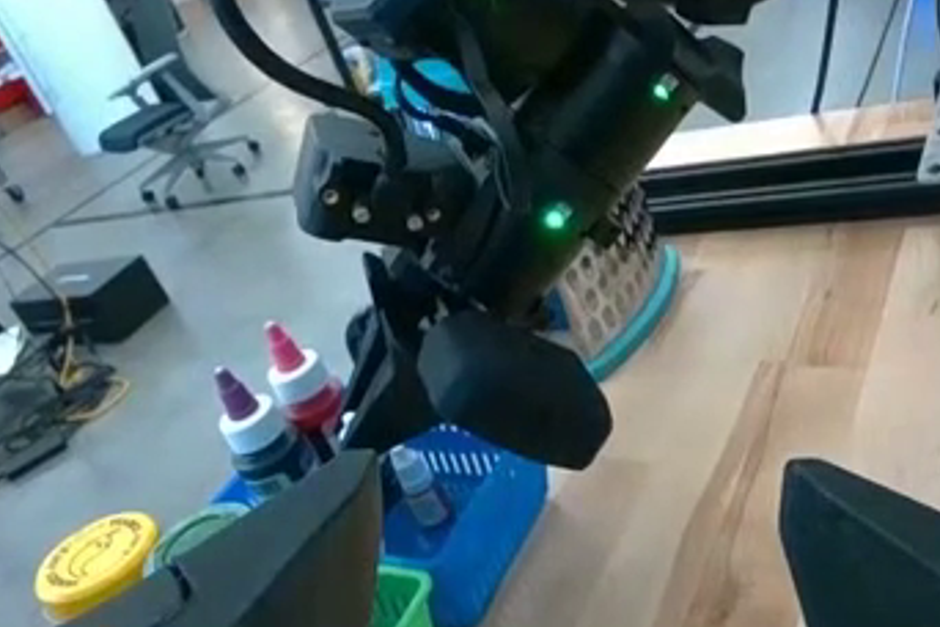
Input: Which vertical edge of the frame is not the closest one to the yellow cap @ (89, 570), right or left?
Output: Right
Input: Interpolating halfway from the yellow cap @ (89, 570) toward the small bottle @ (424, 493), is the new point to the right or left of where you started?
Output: Right
